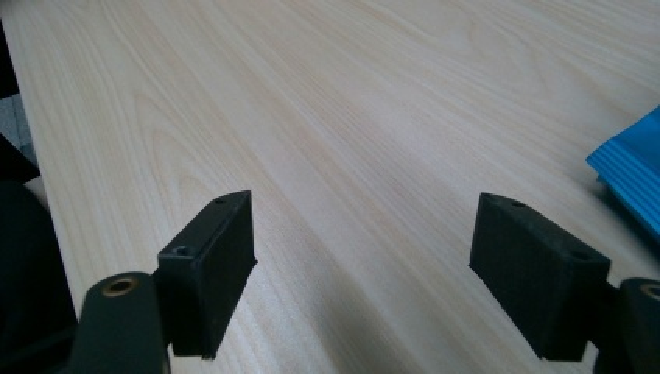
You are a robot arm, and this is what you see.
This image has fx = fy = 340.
lens-to-point (x=319, y=279) distance ... 14 cm
camera depth of point (x=466, y=49) ... 18 cm
viewer distance to point (x=324, y=194) ... 16 cm
